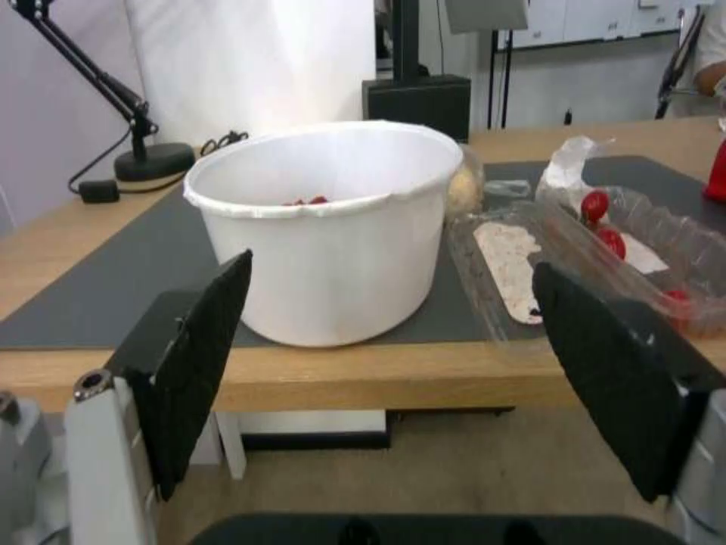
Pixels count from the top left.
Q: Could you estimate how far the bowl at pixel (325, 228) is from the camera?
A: 233 mm
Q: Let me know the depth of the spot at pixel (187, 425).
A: 88 mm
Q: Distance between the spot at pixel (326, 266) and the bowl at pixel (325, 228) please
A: 23 mm
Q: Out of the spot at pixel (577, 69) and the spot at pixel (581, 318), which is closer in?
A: the spot at pixel (581, 318)
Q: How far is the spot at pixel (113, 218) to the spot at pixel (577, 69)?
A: 3084 mm
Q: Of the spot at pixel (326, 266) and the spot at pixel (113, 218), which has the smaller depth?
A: the spot at pixel (326, 266)
